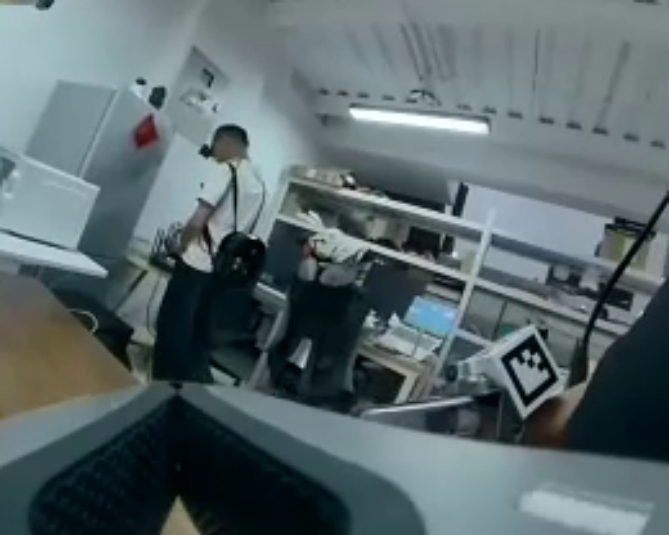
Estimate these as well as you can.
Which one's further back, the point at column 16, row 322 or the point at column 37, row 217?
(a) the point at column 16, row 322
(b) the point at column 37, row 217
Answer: b
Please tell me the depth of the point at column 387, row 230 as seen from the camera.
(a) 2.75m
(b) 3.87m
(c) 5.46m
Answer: b
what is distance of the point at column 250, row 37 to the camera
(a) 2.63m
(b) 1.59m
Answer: a
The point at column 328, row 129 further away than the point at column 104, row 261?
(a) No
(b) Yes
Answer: b
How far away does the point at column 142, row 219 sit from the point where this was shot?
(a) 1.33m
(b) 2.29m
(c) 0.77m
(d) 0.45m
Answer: b
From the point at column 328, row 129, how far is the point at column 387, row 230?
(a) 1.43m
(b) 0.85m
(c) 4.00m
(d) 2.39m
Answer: a
